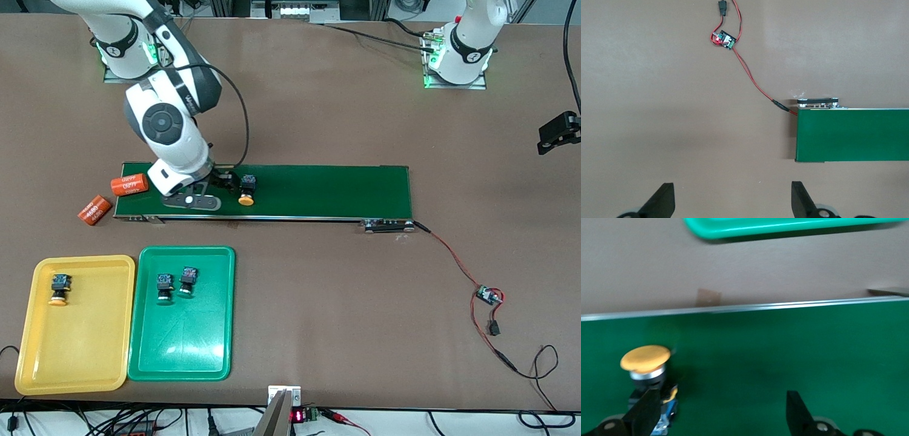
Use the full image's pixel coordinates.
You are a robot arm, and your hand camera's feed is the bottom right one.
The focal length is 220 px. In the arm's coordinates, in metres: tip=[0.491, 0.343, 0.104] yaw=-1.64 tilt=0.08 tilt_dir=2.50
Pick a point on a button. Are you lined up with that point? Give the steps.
Button: at (646, 360)
Going straight down, the gripper lands at: (729, 372)
Gap right in the picture ≈ -0.070 m
Gap up in the picture ≈ 0.020 m
Picture right, in the arm's axes = (cos(yaw), sin(yaw)) = (cos(-1.64), sin(-1.64)) = (-0.069, -0.998)
Picture up, in the arm's axes = (-sin(yaw), cos(yaw)) = (0.998, -0.069)
Move = gap right * picture right + gap up * picture up = -0.070 * (-0.069, -0.998) + 0.020 * (0.998, -0.069) = (0.025, 0.068) m
Goal = tip + move = (0.491, 0.343) + (0.025, 0.068) = (0.516, 0.411) m
Distance to move = sqrt(0.025^2 + 0.068^2) = 0.072 m
Lined up (within 0.02 m)? 0.072 >= 0.02, so no
